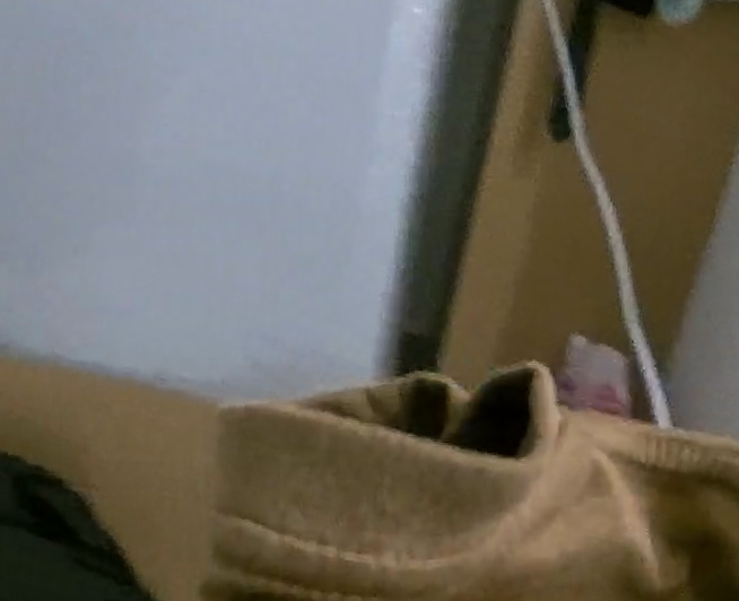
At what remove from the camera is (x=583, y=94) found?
0.785 metres

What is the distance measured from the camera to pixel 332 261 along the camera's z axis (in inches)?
25.56

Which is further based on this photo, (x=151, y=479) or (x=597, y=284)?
(x=597, y=284)

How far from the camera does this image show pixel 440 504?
12.9 cm

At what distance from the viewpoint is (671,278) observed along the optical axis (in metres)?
0.846

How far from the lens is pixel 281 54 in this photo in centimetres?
60.1

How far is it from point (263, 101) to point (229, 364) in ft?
0.710

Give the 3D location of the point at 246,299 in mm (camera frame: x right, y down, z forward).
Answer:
(-97, -1, 665)

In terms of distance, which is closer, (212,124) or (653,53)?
(212,124)

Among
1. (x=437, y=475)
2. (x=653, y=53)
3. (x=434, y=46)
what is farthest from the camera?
(x=653, y=53)

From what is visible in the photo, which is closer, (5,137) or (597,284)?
(5,137)

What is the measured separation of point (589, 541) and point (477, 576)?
2.9cm

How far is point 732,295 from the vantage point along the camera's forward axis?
735mm

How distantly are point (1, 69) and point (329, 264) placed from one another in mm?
317

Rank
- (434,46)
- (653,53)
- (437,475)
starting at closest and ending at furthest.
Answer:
(437,475)
(434,46)
(653,53)

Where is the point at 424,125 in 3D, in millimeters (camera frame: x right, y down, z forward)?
(41, -134, 632)

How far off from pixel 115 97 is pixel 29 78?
8.0cm

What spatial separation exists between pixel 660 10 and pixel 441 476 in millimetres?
704

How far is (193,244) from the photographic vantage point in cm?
65.5

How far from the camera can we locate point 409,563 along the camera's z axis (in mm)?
127

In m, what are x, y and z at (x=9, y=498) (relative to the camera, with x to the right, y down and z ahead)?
(-0.287, 0.150, 0.612)

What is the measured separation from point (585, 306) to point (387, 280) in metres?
0.301

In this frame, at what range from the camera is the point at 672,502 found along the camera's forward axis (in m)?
0.159
